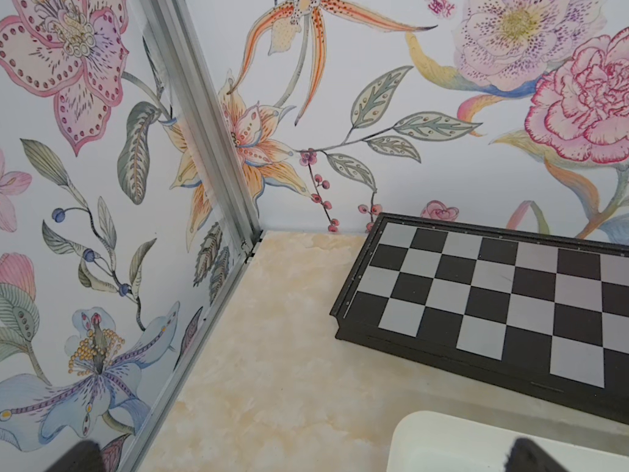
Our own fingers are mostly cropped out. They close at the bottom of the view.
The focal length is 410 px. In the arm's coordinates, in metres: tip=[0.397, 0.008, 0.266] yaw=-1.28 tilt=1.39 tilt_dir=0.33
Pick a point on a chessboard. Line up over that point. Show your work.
Chessboard: at (590, 325)
Where the gripper would land: below the picture
Error right in the picture ≈ 0.200 m
Error up in the picture ≈ 0.183 m
Picture right, in the arm's axes = (cos(yaw), sin(yaw)) = (cos(-1.28), sin(-1.28)) = (0.287, -0.958)
Picture up, in the arm's axes = (-sin(yaw), cos(yaw)) = (0.958, 0.287)
Move = error right × picture right + error up × picture up = 0.200 × (0.287, -0.958) + 0.183 × (0.958, 0.287) = (0.233, -0.139) m
Target = tip + move = (0.397, 0.008) + (0.233, -0.139) = (0.630, -0.131) m
Length of the move = √(0.233² + (-0.139)²) = 0.271 m
Already lined up (within 0.02 m)? 0.271 ≥ 0.02, so no
